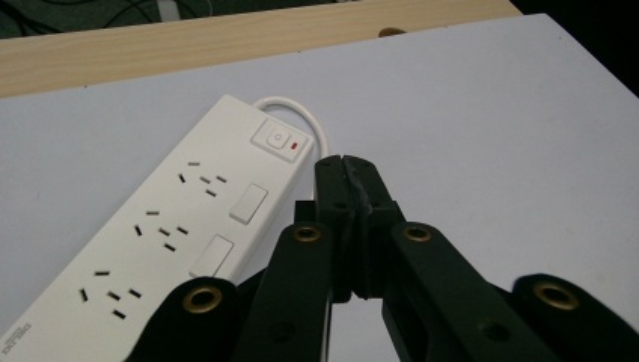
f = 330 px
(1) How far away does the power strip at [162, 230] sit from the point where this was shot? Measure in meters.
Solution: 0.21
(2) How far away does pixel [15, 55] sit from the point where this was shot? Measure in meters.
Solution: 0.31
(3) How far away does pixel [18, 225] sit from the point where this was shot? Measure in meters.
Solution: 0.22
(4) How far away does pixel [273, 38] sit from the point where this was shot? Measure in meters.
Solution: 0.37
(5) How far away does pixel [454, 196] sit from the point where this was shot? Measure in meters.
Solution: 0.29
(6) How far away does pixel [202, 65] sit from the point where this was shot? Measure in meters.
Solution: 0.34
